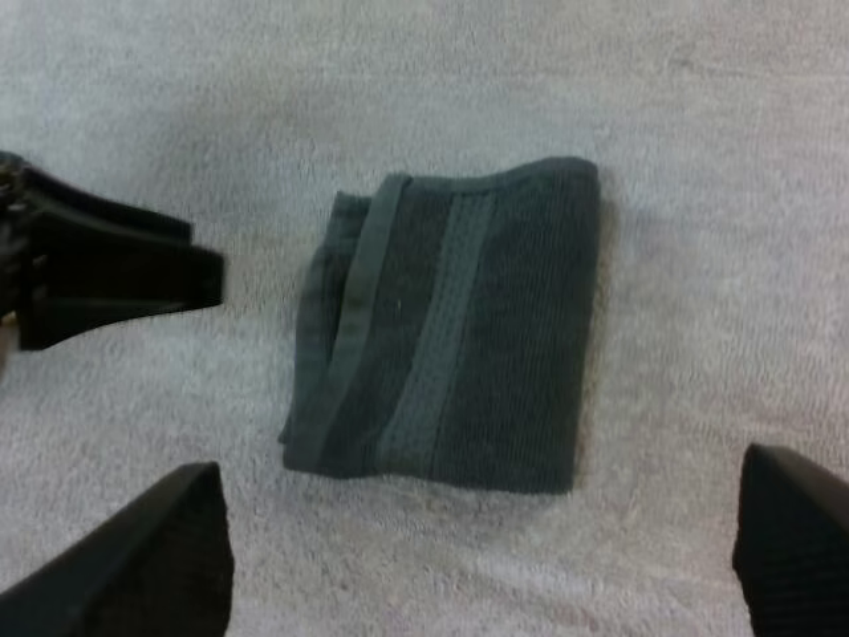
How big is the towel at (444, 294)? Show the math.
Real span ≈ 14.8 cm
Edges: (425, 478), (457, 180)
Span in the image = √((457 − 425)² + (478 − 180)²) = 300 px
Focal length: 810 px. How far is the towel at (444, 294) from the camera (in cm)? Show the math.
Distance from the camera = focal length × real span / span in the image = 810 × 14.8 / 300 = 40.0 cm
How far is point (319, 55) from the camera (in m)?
0.461
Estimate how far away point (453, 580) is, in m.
0.354
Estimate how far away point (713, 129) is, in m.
0.366
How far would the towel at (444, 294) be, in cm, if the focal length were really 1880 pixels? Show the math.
Distance from the camera = focal length × real span / span in the image = 1880 × 14.8 / 300 = 92.7 cm
